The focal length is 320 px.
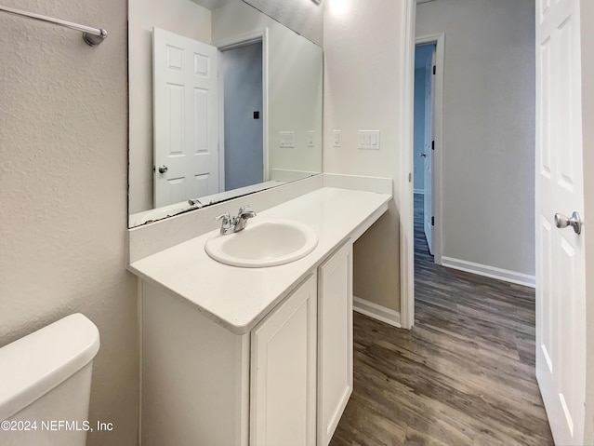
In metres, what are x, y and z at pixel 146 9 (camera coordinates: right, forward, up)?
(-0.48, 1.02, 0.68)

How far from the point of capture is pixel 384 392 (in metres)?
1.48

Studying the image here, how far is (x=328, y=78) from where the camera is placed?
2.12 metres

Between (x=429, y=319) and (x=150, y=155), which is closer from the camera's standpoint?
(x=150, y=155)

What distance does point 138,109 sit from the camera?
39.7 inches

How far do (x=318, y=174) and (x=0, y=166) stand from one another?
1.68 m

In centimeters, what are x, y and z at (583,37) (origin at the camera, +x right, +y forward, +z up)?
(77, 86, 50)

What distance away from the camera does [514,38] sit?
247 centimetres

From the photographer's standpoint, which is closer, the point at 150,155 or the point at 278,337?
the point at 278,337

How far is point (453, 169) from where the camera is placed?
9.44ft

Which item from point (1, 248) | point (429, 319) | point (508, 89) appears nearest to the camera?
point (1, 248)

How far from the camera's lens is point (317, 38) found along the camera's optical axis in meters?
2.07

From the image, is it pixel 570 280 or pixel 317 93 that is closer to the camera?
pixel 570 280

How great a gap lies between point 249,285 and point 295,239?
0.47 metres

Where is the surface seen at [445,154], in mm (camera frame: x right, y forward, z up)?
(1344, 2900, 621)

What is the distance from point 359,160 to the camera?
2070 millimetres

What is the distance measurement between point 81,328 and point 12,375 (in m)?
0.16

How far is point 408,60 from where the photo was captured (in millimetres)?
1820

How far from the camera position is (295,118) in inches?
79.0

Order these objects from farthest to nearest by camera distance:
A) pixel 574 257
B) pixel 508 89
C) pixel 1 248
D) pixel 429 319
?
pixel 508 89
pixel 429 319
pixel 574 257
pixel 1 248

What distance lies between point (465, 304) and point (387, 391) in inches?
45.2

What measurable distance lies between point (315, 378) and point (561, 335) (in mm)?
880

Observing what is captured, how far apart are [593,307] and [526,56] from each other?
237cm
